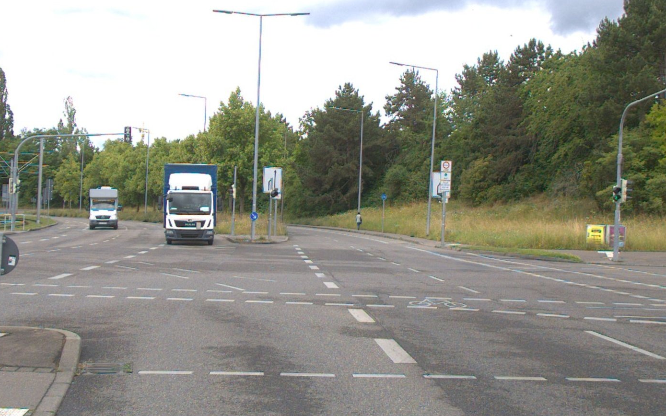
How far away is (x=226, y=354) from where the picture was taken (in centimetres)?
821

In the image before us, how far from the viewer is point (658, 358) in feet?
28.7

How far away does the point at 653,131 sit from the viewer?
50.1 m

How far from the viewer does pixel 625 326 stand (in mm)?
11211

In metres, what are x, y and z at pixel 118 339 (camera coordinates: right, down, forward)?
(-2.52, 1.46, 8.95)

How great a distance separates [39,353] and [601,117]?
49.6 m

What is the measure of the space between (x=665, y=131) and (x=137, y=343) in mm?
47441

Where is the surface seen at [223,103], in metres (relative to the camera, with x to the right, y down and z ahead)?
(-8.46, -7.73, 59.52)

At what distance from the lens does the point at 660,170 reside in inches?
1867

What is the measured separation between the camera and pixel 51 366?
7.16 meters

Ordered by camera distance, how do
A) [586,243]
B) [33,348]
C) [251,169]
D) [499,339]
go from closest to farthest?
[33,348]
[499,339]
[586,243]
[251,169]

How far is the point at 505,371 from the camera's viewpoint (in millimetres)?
7678

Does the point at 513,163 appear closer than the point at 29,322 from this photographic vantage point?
No

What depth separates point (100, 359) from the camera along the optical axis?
302 inches

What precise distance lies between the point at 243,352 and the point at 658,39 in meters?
49.1

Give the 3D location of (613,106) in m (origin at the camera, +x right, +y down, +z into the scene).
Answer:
(18.41, -6.39, 51.94)

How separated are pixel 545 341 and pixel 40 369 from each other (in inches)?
229

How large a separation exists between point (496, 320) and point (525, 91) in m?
51.3

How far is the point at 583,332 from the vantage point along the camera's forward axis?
1056 centimetres

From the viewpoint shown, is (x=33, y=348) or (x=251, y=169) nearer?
(x=33, y=348)

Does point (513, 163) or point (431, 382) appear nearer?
point (431, 382)

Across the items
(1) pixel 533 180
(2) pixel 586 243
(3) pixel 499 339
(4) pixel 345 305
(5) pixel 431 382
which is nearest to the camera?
(5) pixel 431 382

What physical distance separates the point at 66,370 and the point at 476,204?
6500 centimetres
